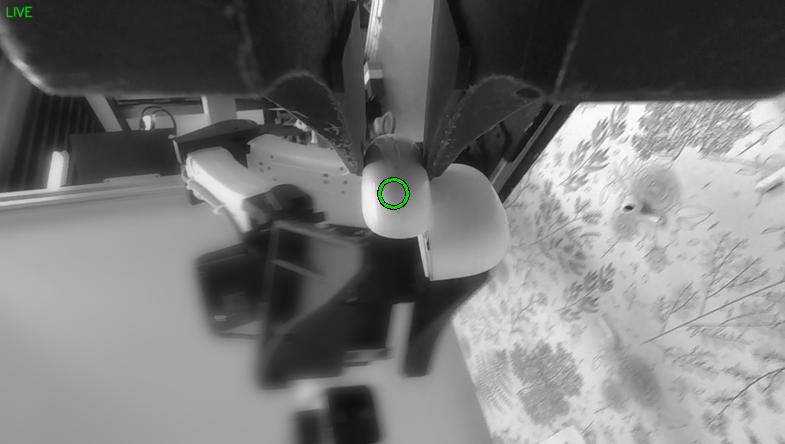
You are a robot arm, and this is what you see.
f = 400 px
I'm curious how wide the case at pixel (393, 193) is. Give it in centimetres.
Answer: 2.2 centimetres
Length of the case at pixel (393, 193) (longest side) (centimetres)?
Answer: 3.5 centimetres
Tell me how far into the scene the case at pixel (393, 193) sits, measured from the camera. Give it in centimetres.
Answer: 12.4 centimetres
